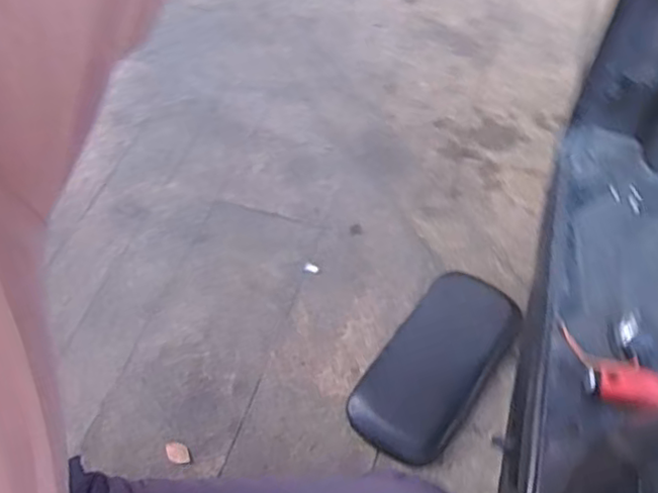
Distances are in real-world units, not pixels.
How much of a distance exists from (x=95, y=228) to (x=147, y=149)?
191 millimetres

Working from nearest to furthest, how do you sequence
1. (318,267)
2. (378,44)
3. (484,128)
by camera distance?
(318,267), (484,128), (378,44)

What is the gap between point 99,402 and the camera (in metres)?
0.98

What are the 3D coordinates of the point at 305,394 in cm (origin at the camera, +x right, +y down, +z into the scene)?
(-3.3, 21.7, 99.8)

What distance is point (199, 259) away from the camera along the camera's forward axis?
112.8 centimetres

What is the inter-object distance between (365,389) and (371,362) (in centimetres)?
4.4

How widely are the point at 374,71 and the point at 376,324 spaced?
1.927ft

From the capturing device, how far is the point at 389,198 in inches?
47.28

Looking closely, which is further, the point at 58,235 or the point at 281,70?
the point at 281,70

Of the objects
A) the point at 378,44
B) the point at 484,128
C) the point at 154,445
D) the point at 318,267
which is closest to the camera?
the point at 154,445

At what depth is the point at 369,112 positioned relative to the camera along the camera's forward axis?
1.32 meters

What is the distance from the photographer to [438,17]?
1484mm

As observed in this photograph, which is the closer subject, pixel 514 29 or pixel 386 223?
pixel 386 223

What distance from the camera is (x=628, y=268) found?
756 millimetres

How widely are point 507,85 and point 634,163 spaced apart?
563 millimetres

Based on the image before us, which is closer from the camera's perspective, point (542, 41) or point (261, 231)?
point (261, 231)

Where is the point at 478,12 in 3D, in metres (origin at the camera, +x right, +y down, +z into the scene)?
(0.338, -0.528, 1.483)

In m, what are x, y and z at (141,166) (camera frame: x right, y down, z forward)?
(-0.335, -0.145, 1.235)

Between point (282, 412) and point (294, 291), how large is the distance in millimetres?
204

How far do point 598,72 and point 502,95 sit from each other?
528 millimetres

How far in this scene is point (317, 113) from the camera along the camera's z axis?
1322 mm

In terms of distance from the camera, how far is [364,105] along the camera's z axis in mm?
1327

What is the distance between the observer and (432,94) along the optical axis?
4.430ft
